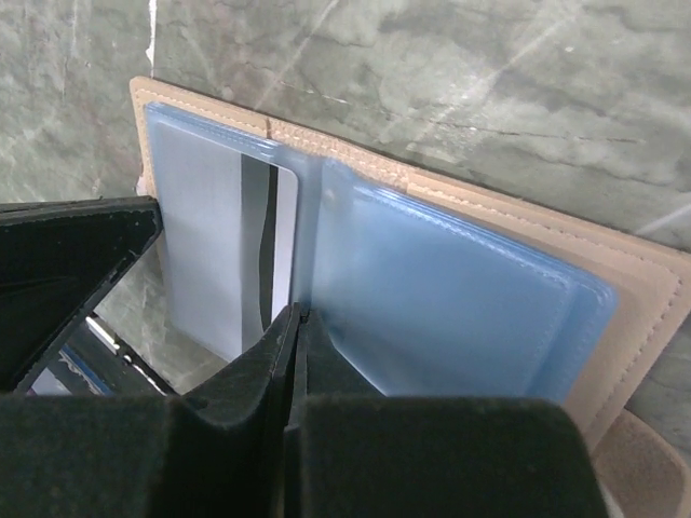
Quick one: depth of the spot at pixel column 36, row 274?
Answer: 14 centimeters from the camera.
Okay, the spot at pixel column 4, row 42 versus the spot at pixel column 311, row 160: which one's closer to the camera?
Answer: The spot at pixel column 311, row 160 is closest.
Please tell me the depth of the spot at pixel column 662, row 410 as seen from the camera.
Answer: It's about 11 centimeters away.
The spot at pixel column 236, row 410 and the spot at pixel column 395, row 232: how much farther off is the second one?
Answer: Depth difference is 5 centimeters.
Straight-line distance, the spot at pixel column 412, row 302 to the spot at pixel column 662, row 410?
Answer: My estimate is 6 centimeters.
what depth is the spot at pixel column 412, row 302 at
Answer: About 13 centimeters from the camera.
Find the distance between the spot at pixel column 36, row 274 and the spot at pixel column 311, row 160.
Answer: They're about 10 centimeters apart.
